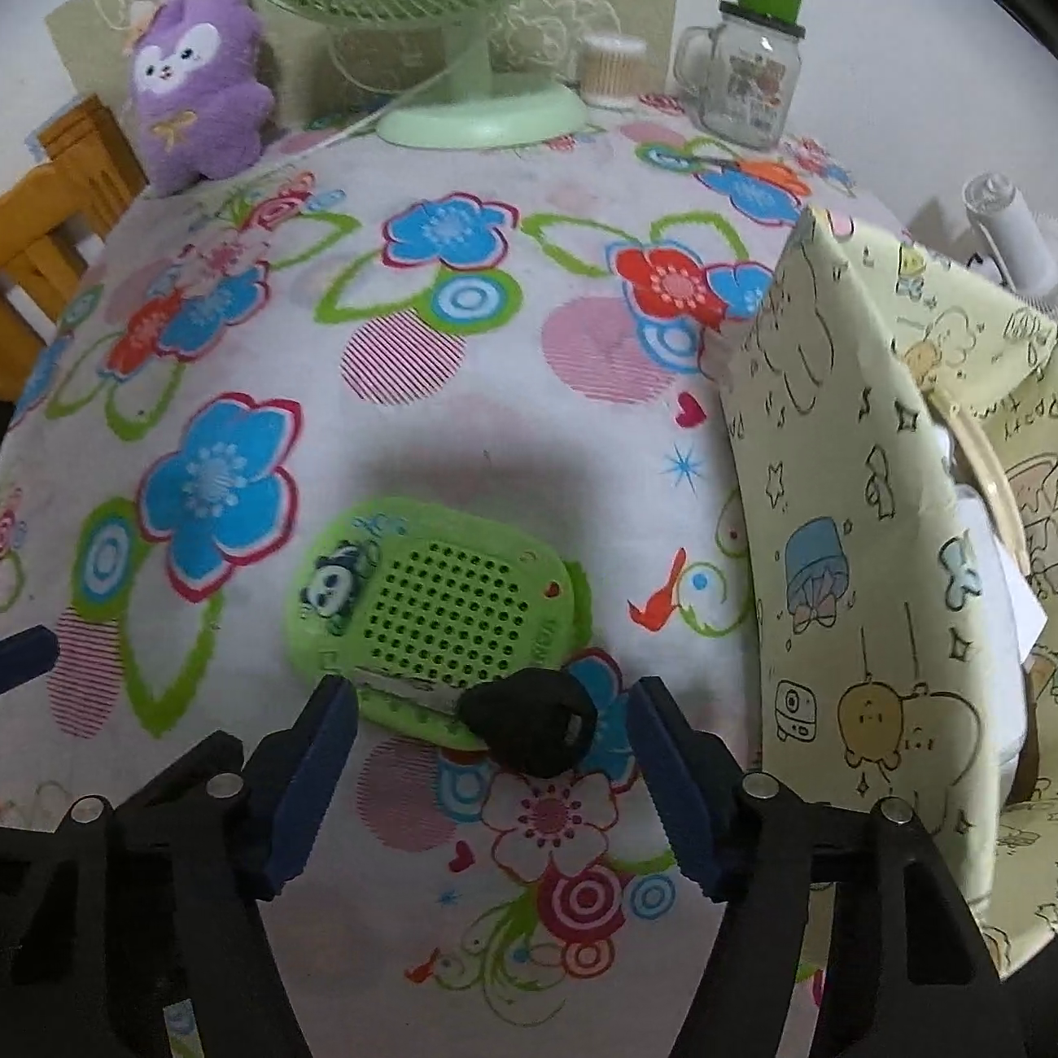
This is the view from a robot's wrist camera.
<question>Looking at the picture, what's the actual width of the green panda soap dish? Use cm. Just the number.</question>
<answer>5.8</answer>
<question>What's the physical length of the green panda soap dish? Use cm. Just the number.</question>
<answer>9.3</answer>
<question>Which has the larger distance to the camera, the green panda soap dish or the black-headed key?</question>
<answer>green panda soap dish</answer>
